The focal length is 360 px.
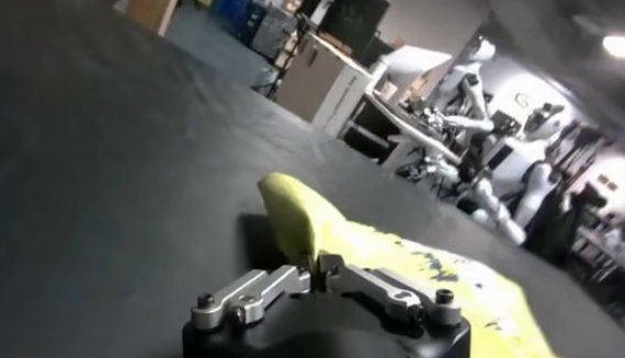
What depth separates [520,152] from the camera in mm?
1979

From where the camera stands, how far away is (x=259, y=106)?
0.556 meters

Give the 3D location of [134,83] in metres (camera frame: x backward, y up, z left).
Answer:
(-0.378, 0.102, 0.191)

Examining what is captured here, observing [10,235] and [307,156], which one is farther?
[307,156]

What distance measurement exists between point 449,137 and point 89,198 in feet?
10.156

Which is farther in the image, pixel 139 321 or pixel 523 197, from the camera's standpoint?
pixel 523 197

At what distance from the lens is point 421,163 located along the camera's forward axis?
242.1 cm

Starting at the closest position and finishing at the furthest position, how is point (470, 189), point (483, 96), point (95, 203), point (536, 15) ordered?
point (95, 203)
point (470, 189)
point (483, 96)
point (536, 15)

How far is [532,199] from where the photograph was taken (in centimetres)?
187.2

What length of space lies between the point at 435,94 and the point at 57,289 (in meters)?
3.134

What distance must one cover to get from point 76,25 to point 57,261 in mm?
371

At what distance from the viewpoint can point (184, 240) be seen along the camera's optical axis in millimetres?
231

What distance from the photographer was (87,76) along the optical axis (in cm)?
33.6

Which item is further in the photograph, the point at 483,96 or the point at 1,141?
the point at 483,96

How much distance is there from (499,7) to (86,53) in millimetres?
5791

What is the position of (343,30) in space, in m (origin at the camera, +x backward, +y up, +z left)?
(-2.124, 0.880, -0.183)

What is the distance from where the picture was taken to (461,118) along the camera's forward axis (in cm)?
274.5

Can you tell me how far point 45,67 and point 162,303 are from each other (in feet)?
0.847

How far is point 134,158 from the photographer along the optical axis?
0.895ft

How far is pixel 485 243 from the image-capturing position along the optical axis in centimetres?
63.5

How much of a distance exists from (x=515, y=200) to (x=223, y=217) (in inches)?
82.09

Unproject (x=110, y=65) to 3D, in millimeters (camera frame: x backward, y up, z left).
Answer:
(-383, 124, 221)

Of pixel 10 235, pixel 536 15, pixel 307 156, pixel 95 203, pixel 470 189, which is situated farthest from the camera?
pixel 536 15
